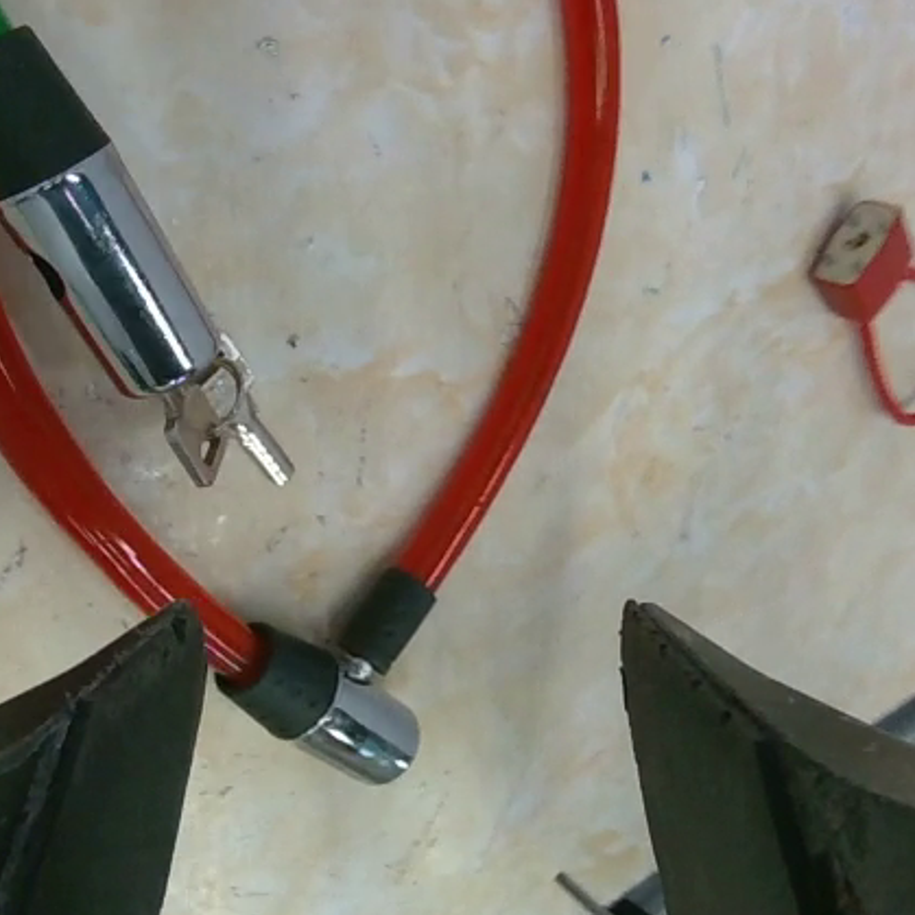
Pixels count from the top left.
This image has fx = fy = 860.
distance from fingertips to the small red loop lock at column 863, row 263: 9.6in
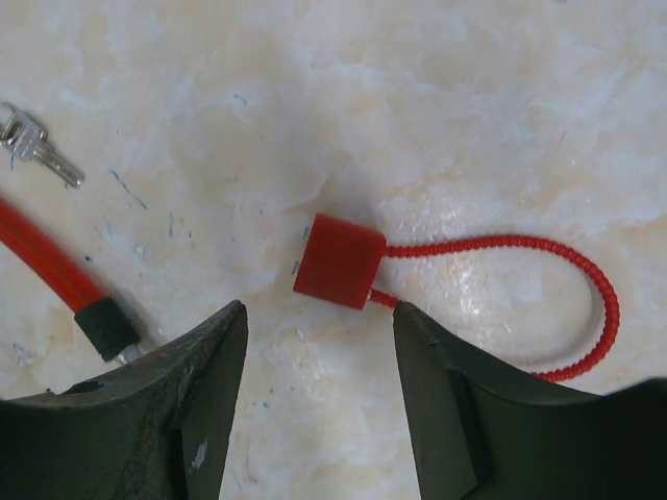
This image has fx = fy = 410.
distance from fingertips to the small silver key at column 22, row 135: 6.3in
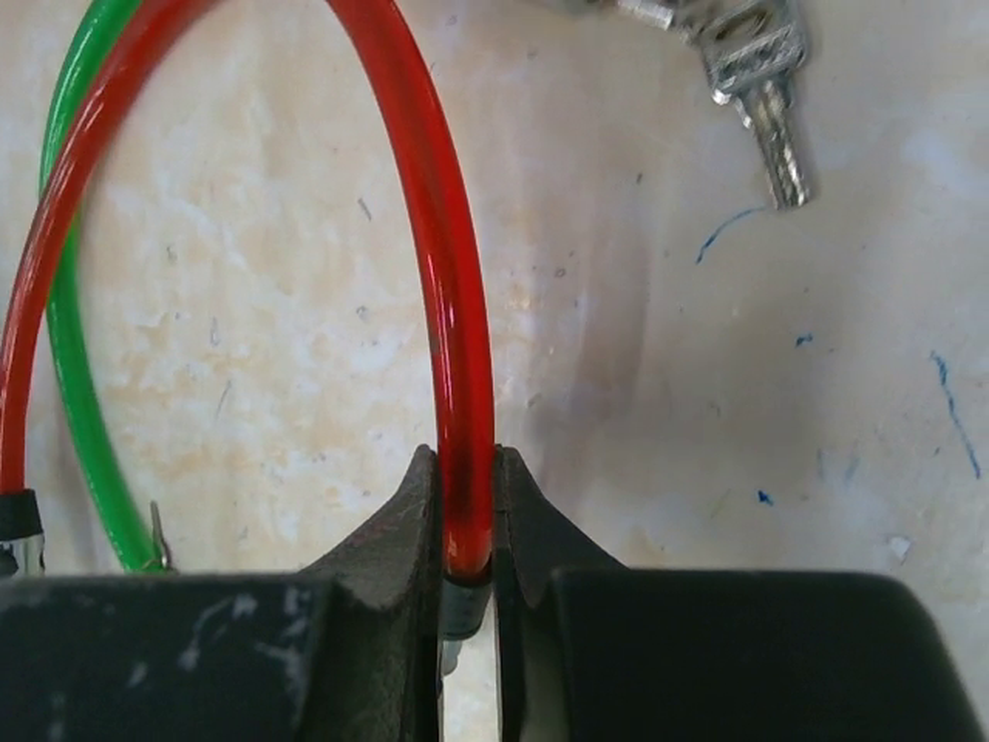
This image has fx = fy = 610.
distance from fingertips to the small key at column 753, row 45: 4.2in
